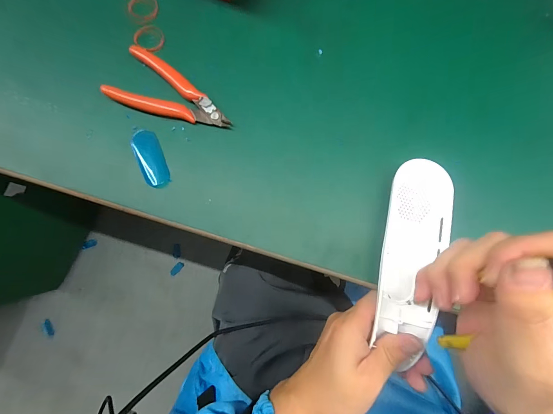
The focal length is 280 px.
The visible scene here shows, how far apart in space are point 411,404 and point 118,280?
3.398 ft

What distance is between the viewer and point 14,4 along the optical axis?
1.199ft

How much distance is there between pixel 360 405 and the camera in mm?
219

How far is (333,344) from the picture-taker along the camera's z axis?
9.15 inches

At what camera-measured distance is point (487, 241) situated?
0.171 meters

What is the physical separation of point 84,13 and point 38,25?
2.50 inches

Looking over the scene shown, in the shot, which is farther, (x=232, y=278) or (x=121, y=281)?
(x=121, y=281)

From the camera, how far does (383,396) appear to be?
340 mm

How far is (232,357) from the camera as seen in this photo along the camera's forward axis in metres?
0.399

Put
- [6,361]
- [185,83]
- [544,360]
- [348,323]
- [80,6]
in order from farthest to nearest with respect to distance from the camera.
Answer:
[6,361] > [80,6] > [185,83] > [348,323] > [544,360]

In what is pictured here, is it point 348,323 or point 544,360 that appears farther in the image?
point 348,323

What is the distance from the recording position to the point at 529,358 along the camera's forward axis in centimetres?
14.0

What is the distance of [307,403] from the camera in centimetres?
23.0

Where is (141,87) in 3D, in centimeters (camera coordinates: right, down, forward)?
(-23.8, -21.1, 49.0)

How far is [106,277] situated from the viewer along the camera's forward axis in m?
1.031

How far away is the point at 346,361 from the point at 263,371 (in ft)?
0.669

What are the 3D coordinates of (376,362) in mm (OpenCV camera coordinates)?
(81, 127, 227)

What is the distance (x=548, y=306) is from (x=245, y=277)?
36.3cm

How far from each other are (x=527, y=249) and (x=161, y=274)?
1088 millimetres

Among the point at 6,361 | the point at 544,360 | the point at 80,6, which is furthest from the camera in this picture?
the point at 6,361

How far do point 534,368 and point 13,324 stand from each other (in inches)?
53.16

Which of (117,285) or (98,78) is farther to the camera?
(117,285)

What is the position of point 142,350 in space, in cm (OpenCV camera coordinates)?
(-49.0, 52.6, 101.6)
